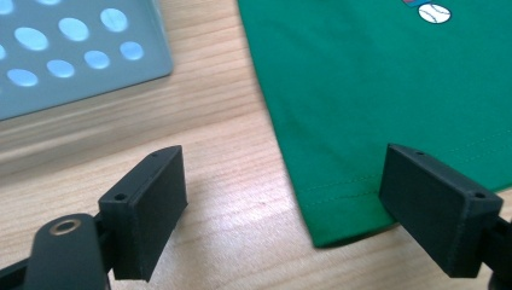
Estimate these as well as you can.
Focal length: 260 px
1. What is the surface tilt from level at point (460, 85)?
3 degrees.
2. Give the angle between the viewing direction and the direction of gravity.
28 degrees.
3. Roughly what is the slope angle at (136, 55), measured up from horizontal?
88 degrees.
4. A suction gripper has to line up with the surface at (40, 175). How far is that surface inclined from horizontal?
0 degrees.
